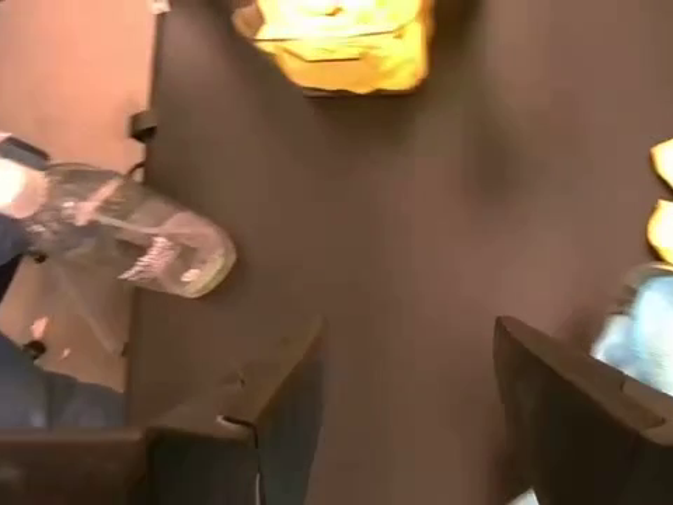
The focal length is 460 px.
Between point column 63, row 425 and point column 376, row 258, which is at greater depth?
point column 63, row 425
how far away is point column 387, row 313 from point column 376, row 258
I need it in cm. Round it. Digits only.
5
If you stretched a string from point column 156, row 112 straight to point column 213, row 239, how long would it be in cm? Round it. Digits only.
21
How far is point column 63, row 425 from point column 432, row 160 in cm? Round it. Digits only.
95
